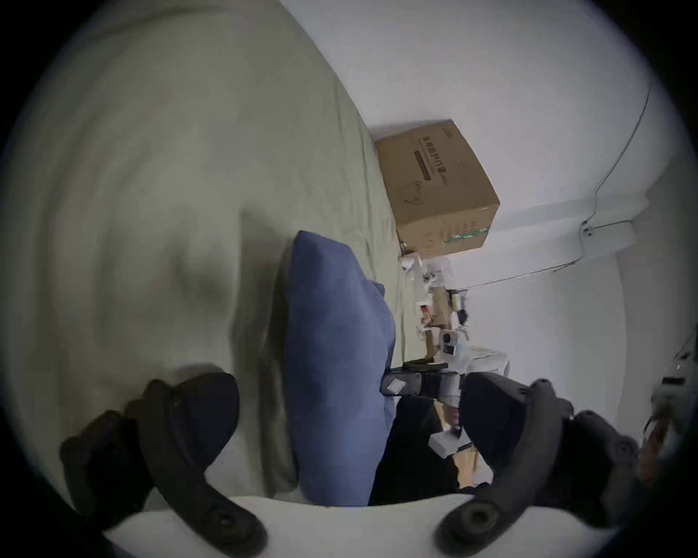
- pixel x=380, y=198 vs pixel x=466, y=145 closest: pixel x=380, y=198
- pixel x=356, y=110 vs pixel x=275, y=124 closest: pixel x=275, y=124
- pixel x=365, y=185 vs pixel x=395, y=209 closest: pixel x=365, y=185
- camera depth of pixel x=235, y=375 (millimeters): 91
